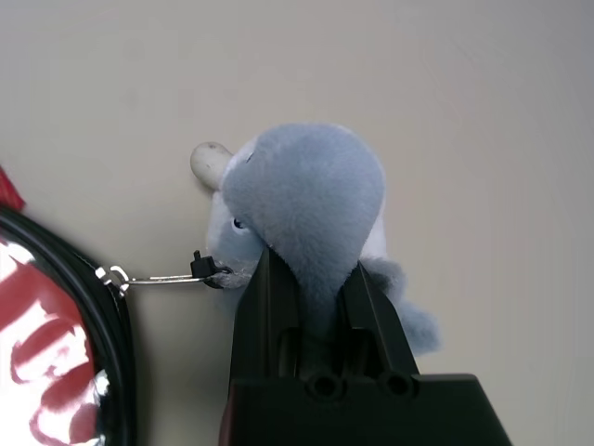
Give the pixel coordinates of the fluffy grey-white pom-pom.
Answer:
[306, 200]

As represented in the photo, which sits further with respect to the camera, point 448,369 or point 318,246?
point 448,369

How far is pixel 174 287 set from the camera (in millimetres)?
148

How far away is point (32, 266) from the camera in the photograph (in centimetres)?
12.6

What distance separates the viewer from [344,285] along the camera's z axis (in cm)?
10.7

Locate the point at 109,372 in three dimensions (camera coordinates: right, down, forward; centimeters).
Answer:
(-6.4, 5.2, 12.7)

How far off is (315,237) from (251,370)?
0.049 metres

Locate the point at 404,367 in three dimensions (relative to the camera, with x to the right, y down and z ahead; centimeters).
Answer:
(2.4, 3.1, 7.8)

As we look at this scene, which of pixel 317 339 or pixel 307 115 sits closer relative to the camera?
pixel 317 339

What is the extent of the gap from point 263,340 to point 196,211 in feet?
0.275

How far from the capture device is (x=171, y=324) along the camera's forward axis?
0.147 m

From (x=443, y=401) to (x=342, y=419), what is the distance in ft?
0.057

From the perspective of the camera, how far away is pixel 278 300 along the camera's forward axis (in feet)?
0.310

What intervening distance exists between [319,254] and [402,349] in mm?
39

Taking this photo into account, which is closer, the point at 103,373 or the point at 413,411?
the point at 413,411

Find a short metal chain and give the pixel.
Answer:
(158, 278)

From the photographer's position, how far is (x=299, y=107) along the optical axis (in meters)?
0.178

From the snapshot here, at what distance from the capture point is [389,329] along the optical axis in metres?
0.088

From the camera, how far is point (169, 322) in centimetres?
14.6
